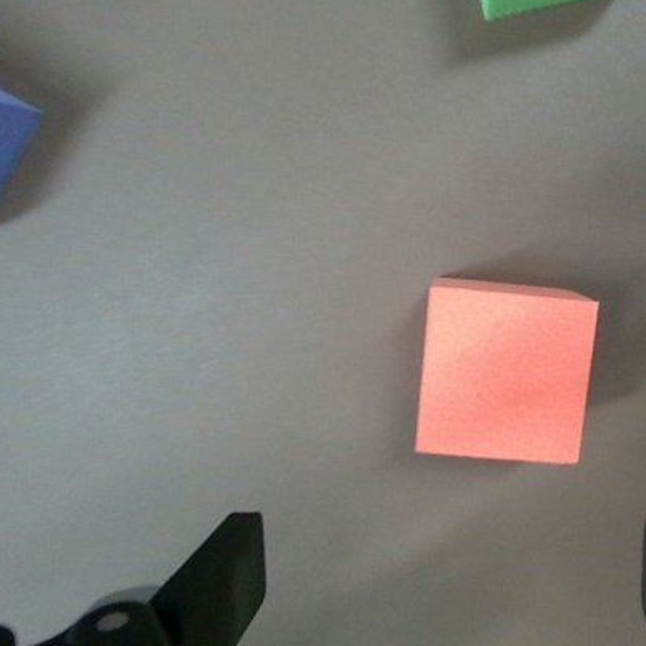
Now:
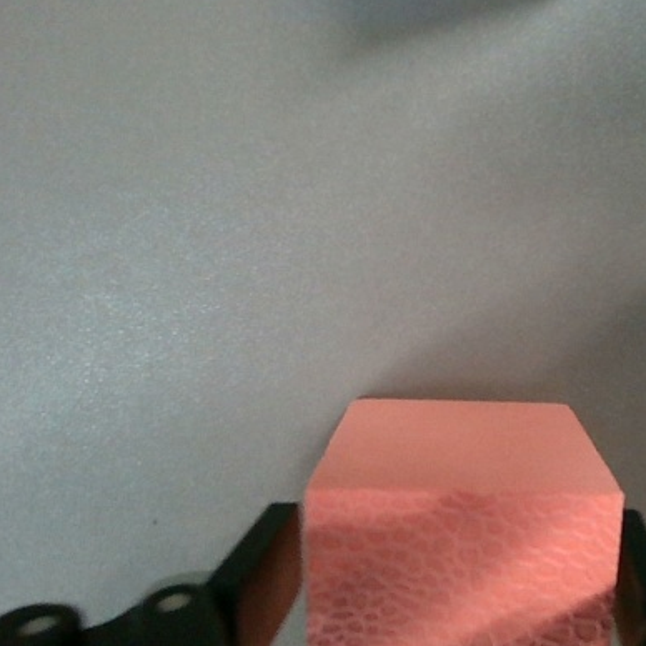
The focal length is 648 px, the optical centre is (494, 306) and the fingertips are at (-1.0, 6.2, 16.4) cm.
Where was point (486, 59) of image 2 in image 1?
[532, 72]
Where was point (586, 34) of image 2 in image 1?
[594, 61]
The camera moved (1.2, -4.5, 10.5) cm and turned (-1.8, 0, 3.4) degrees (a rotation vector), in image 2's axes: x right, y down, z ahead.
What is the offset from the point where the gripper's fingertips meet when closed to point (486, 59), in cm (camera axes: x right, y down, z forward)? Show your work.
Same point in image 1: (532, 72)
Lens distortion: small
With the camera's turn undone = (532, 72) rotated by (1.8, 0, -3.4) degrees = (518, 47)
Shift in x = 518 - 486 = 32 px
Pixels from centre = 518 - 494 = 24 px
Depth = (focal length * move right - pixels from centre * move ahead) / shift = (648 * 1.2 - 24 * 10.5) / 32 = (777.6 - 252) / 32 = 525.6 / 32 = 16.4 cm
Right of the camera = (x - centre x) * depth / focal length = (486 - 494) * 16.4 / 648 = -0.2 cm
Down from the camera = (y - centre y) * depth / focal length = (59 - 306) * 16.4 / 648 = -6.3 cm
Offset = (right, down, depth) - fingertips = (-0.2, -6.3, 16.4) - (-1.0, 6.2, 16.4) = (0.8, -12.5, 0.0) cm
Would the fingertips close on that exact spot? no
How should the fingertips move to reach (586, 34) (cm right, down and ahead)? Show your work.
Same point in image 1: (594, 61)
Lens distortion: small
With the camera's turn undone = (594, 61) rotated by (1.8, 0, -3.4) degrees = (580, 32)
Shift in x = 580 - 586 = -6 px, too small to triangulate
Estimated depth ~ 16.5 cm
Right of the camera = (x - centre x) * depth / focal length = (586 - 494) * 16.5 / 648 = 2.3 cm
Down from the camera = (y - centre y) * depth / focal length = (34 - 306) * 16.5 / 648 = -6.9 cm
Offset = (right, down, depth) - fingertips = (2.3, -6.9, 16.5) - (-1.0, 6.2, 16.4) = (3.3, -13.1, 0.1) cm
Would the fingertips close on that exact spot? no
